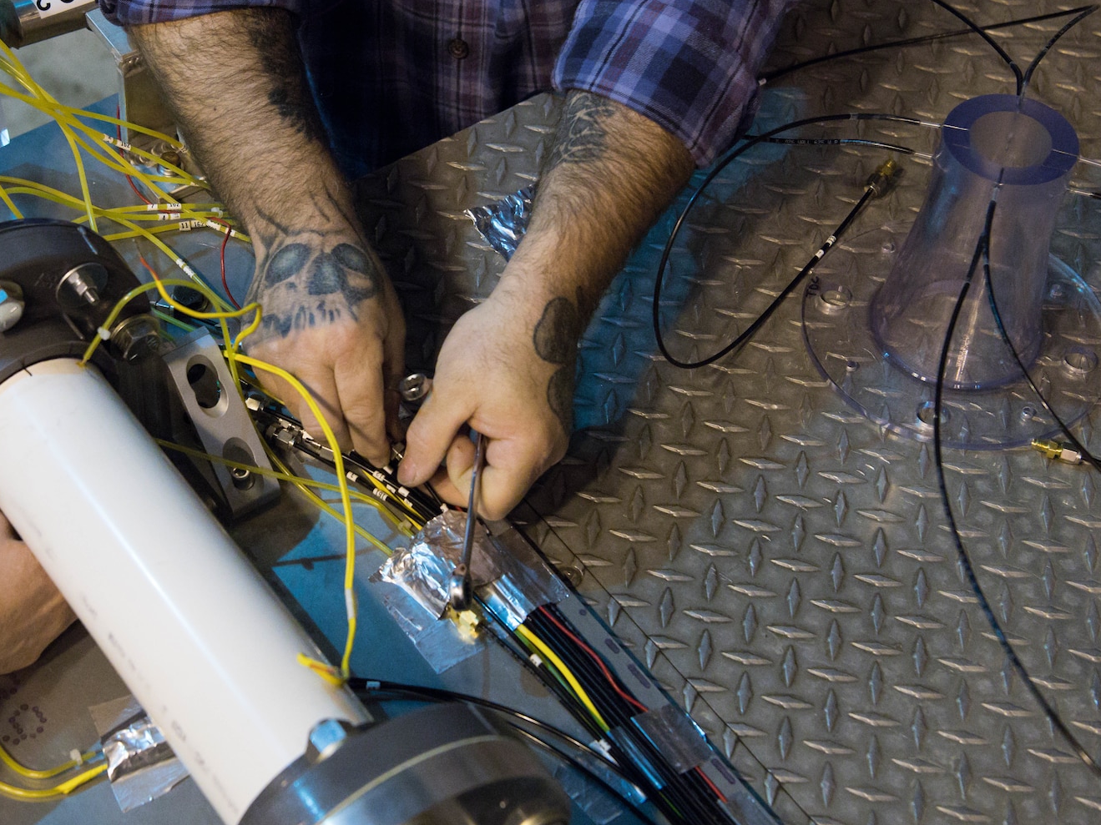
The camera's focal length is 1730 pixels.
**Question:** What is the distance between the camera and the white pvc pipe located at (152, 581) in feet?
**Answer:** 2.9 ft.

**Question:** From where the camera sits, does the point at (357, 2) lie nearer than the point at (1098, 354)?
**Answer:** No.

**Question:** What is the depth value of the point at (831, 73) in feet?
**Answer:** 4.2 ft.

**Question:** How far back from the lens is the point at (450, 210) in feet?
**Answer:** 4.0 ft.

**Question:** how far the point at (831, 73) from the white pvc pipe located at (152, 581)
I need it in feet.
**Answer:** 2.3 ft.

**Question:** what's the real distance the point at (1098, 354) to the point at (357, 2)
I need it in feet.
**Answer:** 2.1 ft.

